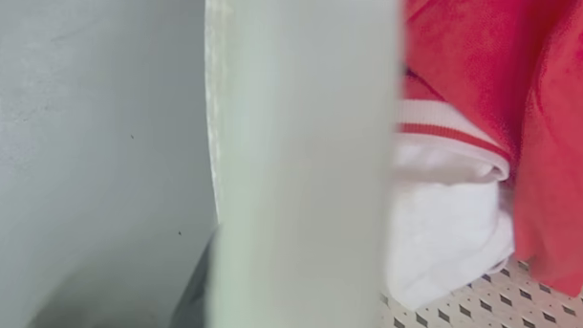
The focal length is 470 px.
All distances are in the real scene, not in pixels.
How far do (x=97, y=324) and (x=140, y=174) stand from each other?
0.511ft

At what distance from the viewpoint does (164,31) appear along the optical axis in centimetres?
38.5

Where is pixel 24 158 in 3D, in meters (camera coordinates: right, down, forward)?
(-0.220, -0.005, 0.379)

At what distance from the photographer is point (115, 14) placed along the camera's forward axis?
374mm

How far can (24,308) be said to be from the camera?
409mm

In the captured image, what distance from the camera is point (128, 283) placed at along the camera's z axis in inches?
17.05

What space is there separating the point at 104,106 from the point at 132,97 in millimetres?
24

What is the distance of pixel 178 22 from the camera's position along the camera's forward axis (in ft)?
1.266

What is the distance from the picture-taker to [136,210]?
0.419 m

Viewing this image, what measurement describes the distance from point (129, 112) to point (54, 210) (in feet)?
0.353

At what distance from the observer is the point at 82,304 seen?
42.5 centimetres

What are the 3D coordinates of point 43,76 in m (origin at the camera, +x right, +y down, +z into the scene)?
(-0.196, -0.069, 0.369)

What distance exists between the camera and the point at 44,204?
1.287 ft

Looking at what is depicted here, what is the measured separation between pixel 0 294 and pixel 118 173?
0.502ft

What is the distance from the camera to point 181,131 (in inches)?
16.32

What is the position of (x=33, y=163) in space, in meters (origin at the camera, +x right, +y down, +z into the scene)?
(-0.214, -0.001, 0.382)
